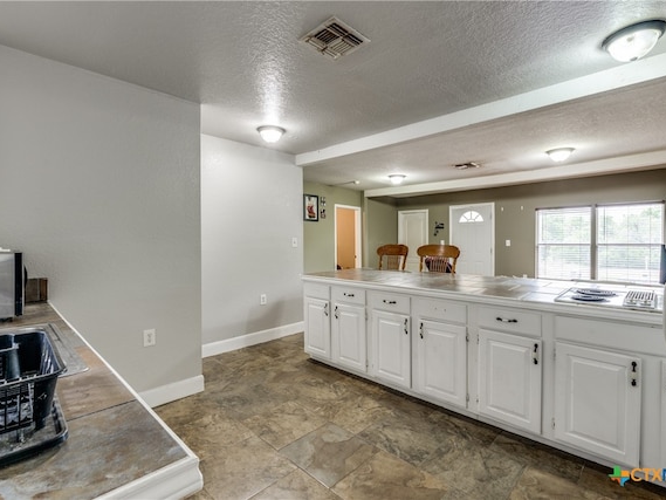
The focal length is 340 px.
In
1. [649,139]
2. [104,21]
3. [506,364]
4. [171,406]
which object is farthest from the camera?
[649,139]

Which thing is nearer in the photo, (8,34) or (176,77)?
(8,34)

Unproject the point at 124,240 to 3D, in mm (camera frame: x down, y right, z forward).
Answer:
(-67, -1493, 2433)

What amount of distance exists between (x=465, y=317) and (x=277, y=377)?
1748mm

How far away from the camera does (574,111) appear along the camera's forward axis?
2868 millimetres

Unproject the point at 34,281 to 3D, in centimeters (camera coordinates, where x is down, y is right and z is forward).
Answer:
(19, -178, 203)

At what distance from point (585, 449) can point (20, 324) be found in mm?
2900

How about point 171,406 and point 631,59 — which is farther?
point 171,406

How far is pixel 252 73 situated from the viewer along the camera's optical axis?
2.27m

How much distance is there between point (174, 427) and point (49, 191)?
67.6 inches

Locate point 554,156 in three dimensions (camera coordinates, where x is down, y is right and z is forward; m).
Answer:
(-1.14, 2.70, 4.12)

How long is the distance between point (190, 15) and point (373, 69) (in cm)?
113

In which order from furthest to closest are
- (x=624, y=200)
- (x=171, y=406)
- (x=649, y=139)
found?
1. (x=624, y=200)
2. (x=649, y=139)
3. (x=171, y=406)

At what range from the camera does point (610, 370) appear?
69.2 inches

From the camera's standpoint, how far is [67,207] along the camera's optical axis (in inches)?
86.2

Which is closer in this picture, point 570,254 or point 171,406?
point 171,406

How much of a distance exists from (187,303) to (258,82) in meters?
1.79

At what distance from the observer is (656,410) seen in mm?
1645

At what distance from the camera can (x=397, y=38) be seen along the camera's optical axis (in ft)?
6.20

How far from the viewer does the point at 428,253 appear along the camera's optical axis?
450 cm

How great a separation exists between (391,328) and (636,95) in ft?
8.33

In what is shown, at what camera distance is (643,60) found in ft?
6.82

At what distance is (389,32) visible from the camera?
1838 mm
